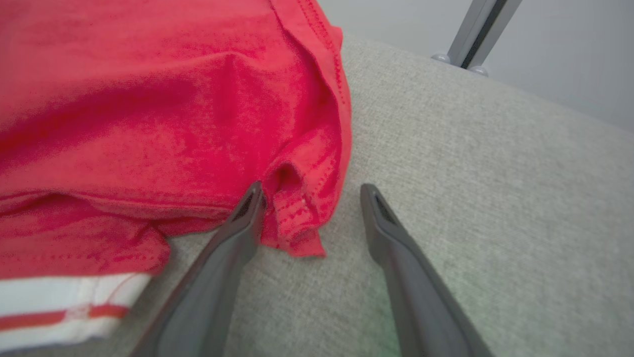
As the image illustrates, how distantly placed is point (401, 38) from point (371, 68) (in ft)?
1.20

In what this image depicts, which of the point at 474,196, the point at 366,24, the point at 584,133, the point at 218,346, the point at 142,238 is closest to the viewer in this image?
the point at 218,346

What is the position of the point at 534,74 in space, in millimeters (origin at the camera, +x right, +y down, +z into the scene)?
(371, -177, 402)

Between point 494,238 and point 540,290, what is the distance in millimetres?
24

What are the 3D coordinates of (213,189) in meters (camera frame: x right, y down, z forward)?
(-0.044, 0.005, 0.102)

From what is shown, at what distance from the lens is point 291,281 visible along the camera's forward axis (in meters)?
0.09

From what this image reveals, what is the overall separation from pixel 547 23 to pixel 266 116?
0.48 metres

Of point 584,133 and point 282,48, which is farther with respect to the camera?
point 584,133

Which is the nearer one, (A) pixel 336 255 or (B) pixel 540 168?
(A) pixel 336 255

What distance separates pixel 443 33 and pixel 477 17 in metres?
0.05

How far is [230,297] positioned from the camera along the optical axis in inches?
2.74

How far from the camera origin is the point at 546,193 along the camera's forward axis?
4.80 inches

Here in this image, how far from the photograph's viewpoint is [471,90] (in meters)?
0.18

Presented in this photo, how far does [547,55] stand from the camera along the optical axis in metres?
0.37

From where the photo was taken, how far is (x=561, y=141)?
15.3 cm

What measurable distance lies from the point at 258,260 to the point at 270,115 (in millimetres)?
63

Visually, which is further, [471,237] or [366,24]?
[366,24]

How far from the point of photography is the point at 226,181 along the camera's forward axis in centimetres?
10.5

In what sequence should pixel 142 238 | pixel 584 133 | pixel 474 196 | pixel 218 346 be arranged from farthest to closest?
1. pixel 584 133
2. pixel 474 196
3. pixel 142 238
4. pixel 218 346

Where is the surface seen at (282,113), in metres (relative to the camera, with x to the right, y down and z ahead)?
(-0.016, -0.030, 0.111)

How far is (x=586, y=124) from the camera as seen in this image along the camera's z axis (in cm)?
17.7

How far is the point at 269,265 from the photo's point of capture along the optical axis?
9.0 cm

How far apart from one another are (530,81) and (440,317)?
0.53m
